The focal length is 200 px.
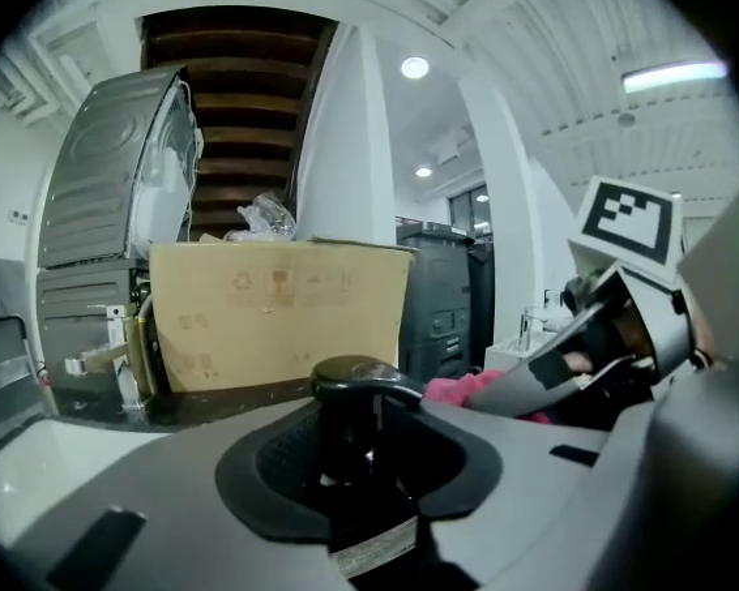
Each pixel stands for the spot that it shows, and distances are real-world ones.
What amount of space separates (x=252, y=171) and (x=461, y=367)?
6.977 feet

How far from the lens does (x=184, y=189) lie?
0.608m

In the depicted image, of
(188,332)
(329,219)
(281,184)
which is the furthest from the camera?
(281,184)

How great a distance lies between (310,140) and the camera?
1.422 metres

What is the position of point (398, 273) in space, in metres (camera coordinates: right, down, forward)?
(0.065, -0.049, 0.431)

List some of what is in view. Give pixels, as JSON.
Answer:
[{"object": "black plastic pump-top soap dispenser", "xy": [357, 424]}]

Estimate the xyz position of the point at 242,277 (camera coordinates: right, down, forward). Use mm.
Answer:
(-206, -31, 283)

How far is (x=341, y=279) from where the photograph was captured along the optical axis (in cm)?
36.3

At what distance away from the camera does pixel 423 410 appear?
0.075m

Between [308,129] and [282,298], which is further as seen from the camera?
[308,129]

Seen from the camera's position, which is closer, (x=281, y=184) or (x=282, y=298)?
(x=282, y=298)

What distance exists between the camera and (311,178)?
4.882ft

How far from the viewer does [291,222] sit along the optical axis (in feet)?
1.566

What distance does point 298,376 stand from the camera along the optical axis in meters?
0.354

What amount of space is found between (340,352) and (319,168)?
54.84 inches

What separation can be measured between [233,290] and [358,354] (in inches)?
10.95

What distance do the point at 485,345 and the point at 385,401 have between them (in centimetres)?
133.4

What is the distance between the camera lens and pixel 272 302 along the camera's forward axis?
31.0 centimetres
